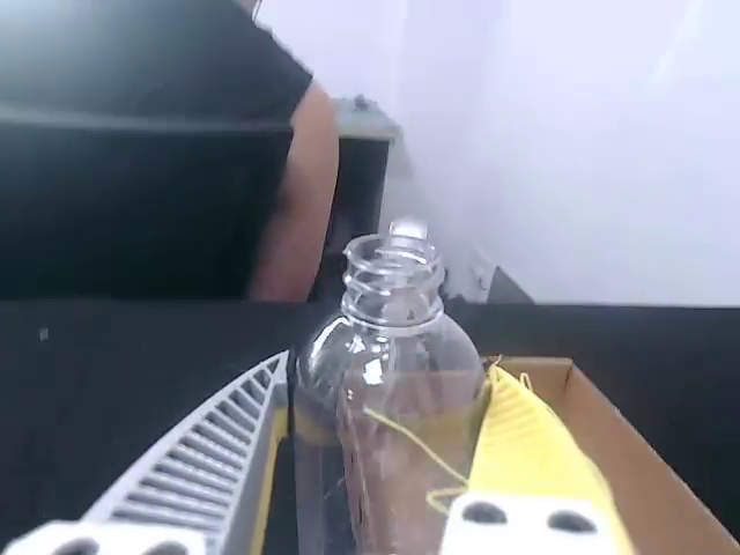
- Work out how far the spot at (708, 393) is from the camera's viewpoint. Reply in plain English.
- Close to 447 millimeters.
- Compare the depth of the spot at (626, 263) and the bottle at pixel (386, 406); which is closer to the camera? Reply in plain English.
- the bottle at pixel (386, 406)
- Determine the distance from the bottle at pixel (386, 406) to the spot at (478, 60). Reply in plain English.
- Looks like 1476 millimeters.
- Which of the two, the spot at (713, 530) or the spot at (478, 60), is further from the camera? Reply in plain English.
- Probably the spot at (478, 60).
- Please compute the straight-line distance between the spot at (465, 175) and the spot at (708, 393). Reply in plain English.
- My estimate is 1113 millimeters.
